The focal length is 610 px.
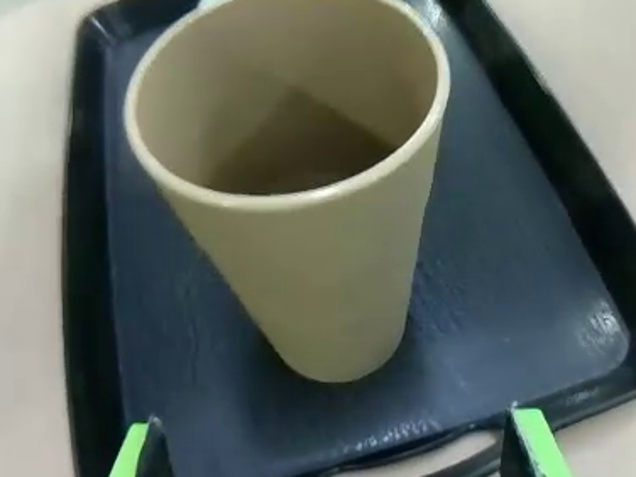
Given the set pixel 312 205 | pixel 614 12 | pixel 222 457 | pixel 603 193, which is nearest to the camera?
pixel 312 205

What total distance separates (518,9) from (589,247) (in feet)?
0.719

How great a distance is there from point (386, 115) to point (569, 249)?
15.1 cm

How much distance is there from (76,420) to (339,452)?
0.395 ft

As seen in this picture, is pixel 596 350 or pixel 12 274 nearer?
pixel 596 350

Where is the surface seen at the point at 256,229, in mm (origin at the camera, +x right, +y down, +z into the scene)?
(-15, -2, 146)

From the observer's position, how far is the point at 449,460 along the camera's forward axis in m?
0.253

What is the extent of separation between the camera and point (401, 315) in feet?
0.816

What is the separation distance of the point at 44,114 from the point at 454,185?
0.988 ft

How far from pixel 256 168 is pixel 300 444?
4.89 inches

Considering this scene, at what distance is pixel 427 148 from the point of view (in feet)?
0.491

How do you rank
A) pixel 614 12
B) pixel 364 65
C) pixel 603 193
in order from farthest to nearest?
1. pixel 614 12
2. pixel 603 193
3. pixel 364 65

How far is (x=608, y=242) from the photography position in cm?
29.1

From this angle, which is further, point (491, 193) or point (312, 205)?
point (491, 193)

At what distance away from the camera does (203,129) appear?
0.659 ft

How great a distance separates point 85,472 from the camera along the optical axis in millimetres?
245

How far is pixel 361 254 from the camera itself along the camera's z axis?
167 mm

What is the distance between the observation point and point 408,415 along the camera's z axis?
268 millimetres

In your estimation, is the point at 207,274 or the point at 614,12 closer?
the point at 207,274

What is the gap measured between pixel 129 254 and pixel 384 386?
6.38 inches

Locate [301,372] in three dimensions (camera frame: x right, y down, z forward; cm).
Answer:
(-0.8, 6.2, 28.0)

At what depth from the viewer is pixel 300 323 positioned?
0.204 meters

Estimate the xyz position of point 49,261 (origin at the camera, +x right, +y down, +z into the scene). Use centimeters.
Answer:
(-16.2, 1.3, 34.6)
